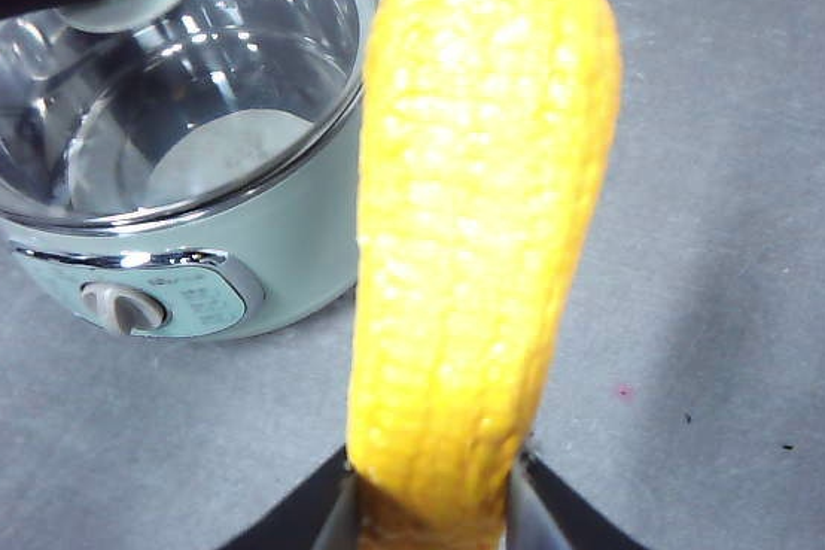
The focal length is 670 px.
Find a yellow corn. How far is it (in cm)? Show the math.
Position in the image: (474, 246)
Endpoints: (357, 296), (561, 311)
Span in the image = √((561 − 357)² + (311 − 296)²) = 205 px
True span ≈ 3.3 cm
Distance = focal length × true span ÷ span in the image = 670 × 3.3 ÷ 205 = 10.8 cm
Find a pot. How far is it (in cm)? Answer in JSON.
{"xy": [288, 239], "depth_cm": 31.7}
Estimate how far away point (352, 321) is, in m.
0.41
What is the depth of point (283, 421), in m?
0.39
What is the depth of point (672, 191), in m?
0.44
